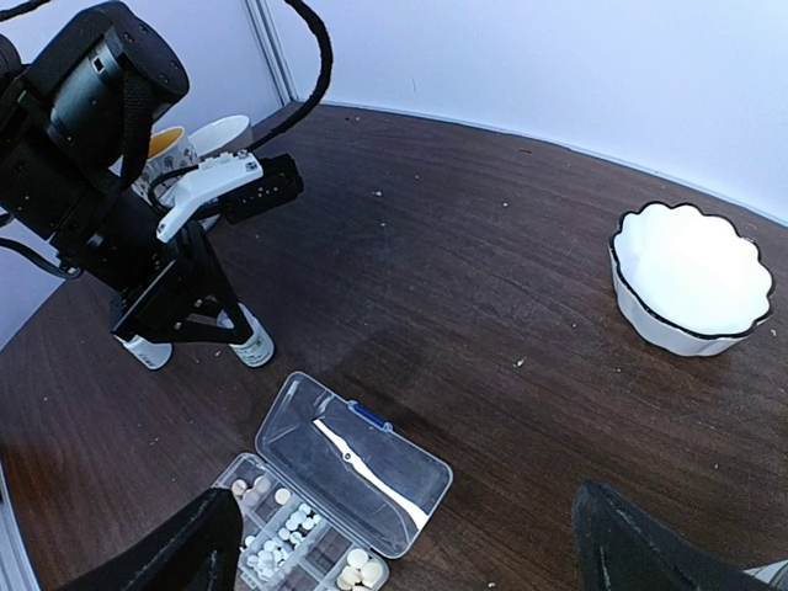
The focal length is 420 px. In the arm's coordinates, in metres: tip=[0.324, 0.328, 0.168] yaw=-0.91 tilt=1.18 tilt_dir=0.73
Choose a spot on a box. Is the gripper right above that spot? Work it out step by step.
Box: pixel (373, 485)
Going straight down, the gripper lands at: (454, 569)
Offset right in the image ≈ -0.044 m
Offset up in the image ≈ 0.054 m
Image right, in the arm's axes = (cos(yaw), sin(yaw)) = (cos(-0.91), sin(-0.91)) = (0.614, -0.790)
Image up, in the arm's axes = (-sin(yaw), cos(yaw)) = (0.790, 0.614)
Move = offset right · image right + offset up · image up = -0.044 · (0.614, -0.790) + 0.054 · (0.790, 0.614) = (0.016, 0.068) m
New position = tip + move = (0.324, 0.328) + (0.016, 0.068) = (0.340, 0.396) m
Length of the move = √(0.016² + 0.068²) = 0.070 m
Lined up (within 0.02 m)? 0.070 ≥ 0.02, so no
